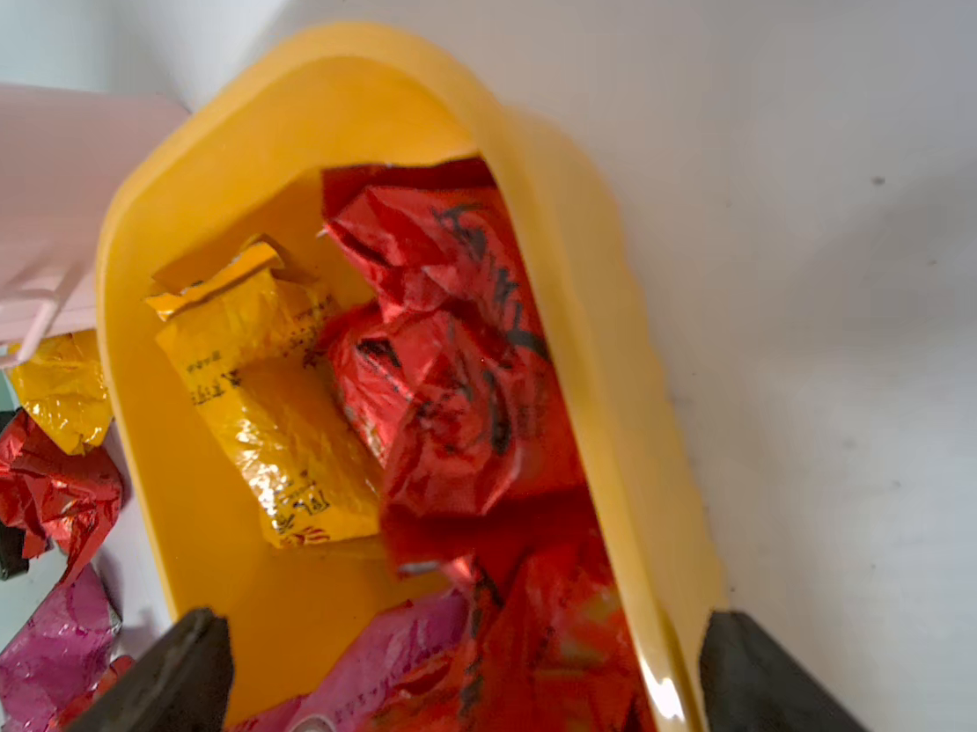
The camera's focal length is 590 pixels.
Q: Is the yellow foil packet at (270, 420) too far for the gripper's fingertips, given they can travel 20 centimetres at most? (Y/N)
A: N
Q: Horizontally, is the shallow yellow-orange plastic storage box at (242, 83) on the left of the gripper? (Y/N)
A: Y
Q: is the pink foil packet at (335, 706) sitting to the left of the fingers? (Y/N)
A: Y
